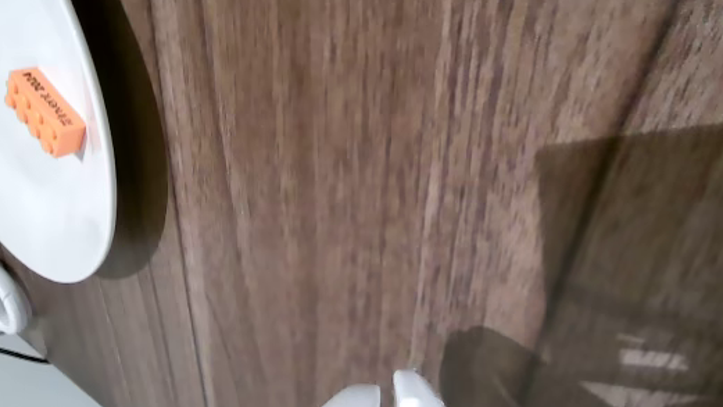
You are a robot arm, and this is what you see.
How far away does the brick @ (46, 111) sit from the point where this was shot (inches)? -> 8 in.
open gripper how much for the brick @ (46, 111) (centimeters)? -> 2 cm.
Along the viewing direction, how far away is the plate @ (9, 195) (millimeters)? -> 276 mm.
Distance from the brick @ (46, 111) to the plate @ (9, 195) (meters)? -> 0.10 m.
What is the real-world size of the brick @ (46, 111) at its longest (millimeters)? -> 42 mm.
